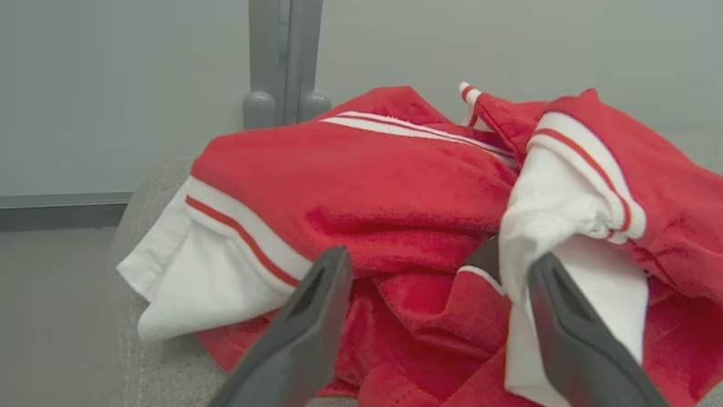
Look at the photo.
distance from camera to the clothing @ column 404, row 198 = 159 millimeters.
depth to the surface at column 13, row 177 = 593 millimeters.
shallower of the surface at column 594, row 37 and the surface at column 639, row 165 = The surface at column 639, row 165.
